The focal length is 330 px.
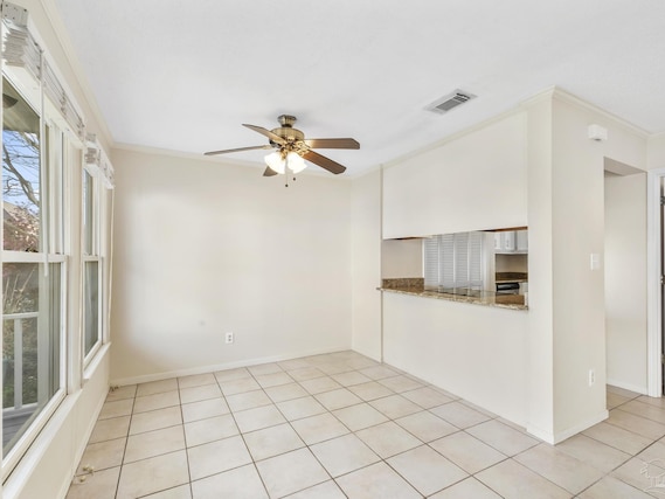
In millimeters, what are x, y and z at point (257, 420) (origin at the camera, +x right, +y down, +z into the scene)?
(-602, 1374, 2695)

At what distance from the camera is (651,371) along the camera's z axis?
3.06 meters

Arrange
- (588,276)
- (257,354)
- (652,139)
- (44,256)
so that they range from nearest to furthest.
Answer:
(44,256) → (588,276) → (652,139) → (257,354)

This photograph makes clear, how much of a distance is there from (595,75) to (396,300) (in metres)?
2.61

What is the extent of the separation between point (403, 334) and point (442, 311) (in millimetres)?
677

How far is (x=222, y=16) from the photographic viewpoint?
1.59m

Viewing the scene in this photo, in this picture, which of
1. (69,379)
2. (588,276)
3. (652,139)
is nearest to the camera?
(69,379)

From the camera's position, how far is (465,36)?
5.66 feet

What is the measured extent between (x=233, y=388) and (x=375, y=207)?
8.55 ft

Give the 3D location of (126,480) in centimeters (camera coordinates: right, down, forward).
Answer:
(-121, 137, 197)

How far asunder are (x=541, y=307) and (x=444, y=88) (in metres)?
1.66

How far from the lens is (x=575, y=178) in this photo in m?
2.45

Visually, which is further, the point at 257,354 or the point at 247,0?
the point at 257,354

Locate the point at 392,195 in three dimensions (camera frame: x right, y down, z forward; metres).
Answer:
(0.70, -0.63, 3.95)

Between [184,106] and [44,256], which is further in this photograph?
[184,106]

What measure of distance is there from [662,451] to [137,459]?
3.44 m

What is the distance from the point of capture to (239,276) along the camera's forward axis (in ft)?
12.9

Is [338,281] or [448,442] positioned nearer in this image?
[448,442]

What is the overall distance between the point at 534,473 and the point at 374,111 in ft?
8.68

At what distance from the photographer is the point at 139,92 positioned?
7.70 ft

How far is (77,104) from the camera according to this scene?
78.5 inches

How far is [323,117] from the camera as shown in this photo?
2703 millimetres

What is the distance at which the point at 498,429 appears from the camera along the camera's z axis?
252cm
